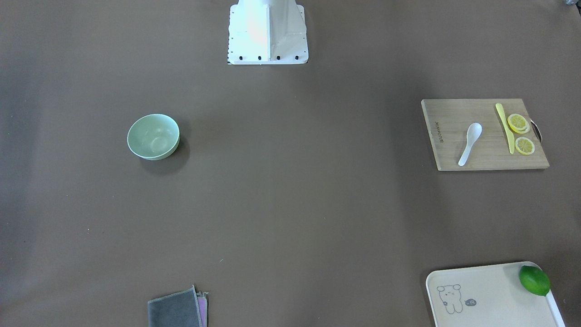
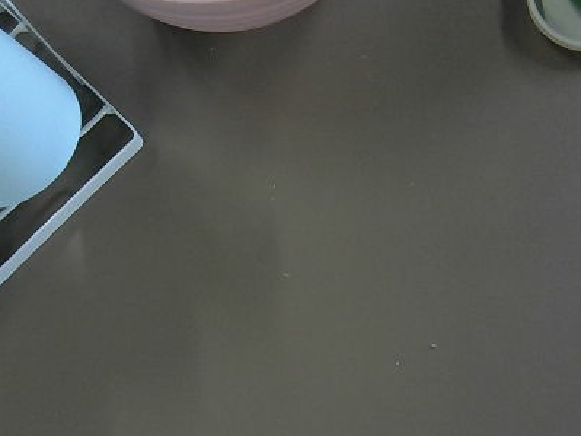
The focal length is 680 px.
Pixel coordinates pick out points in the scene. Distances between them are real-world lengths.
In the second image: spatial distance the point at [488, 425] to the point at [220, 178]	0.204 metres
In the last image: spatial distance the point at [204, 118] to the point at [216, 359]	0.142 metres
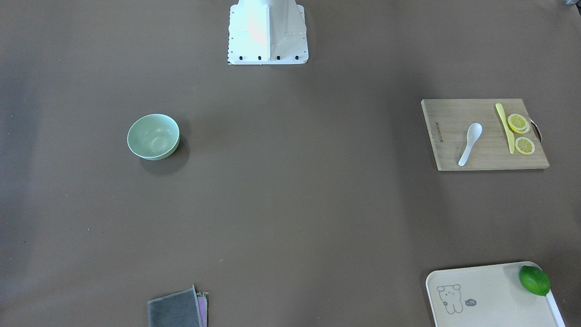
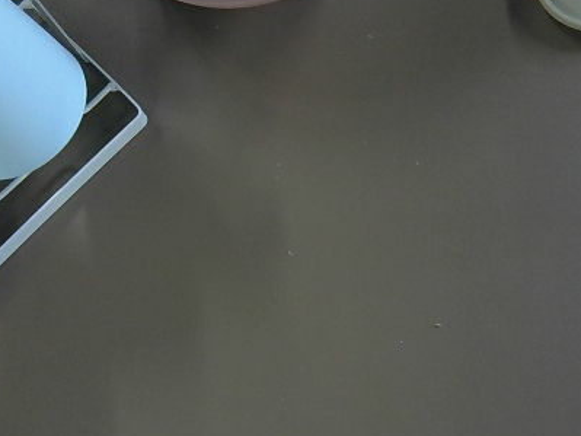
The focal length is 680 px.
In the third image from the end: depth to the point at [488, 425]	0.362 metres
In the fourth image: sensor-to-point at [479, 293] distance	0.375 metres
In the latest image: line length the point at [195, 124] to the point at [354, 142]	0.094 metres
